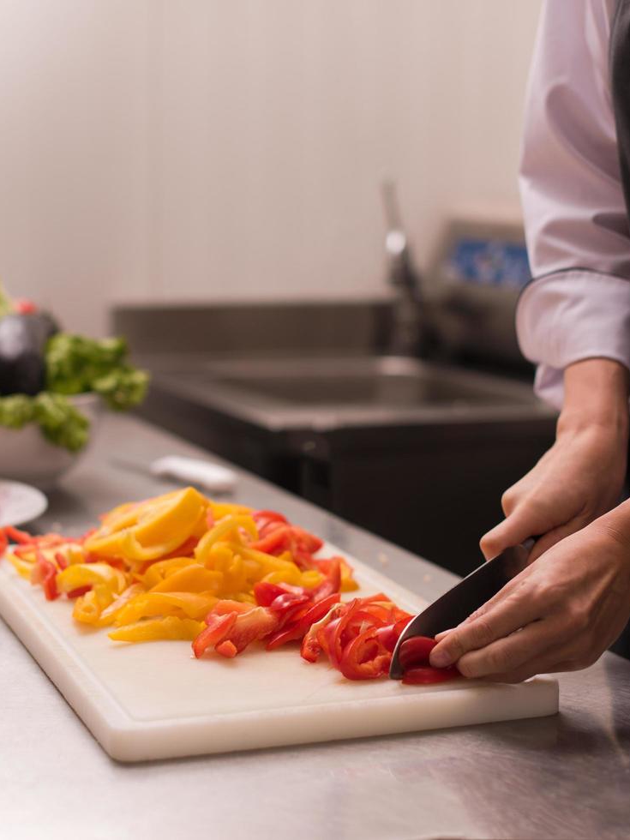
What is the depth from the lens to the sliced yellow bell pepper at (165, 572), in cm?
101.9
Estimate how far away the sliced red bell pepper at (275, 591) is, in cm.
100.0
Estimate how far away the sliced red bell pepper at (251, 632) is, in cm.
93.6
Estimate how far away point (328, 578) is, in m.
1.069
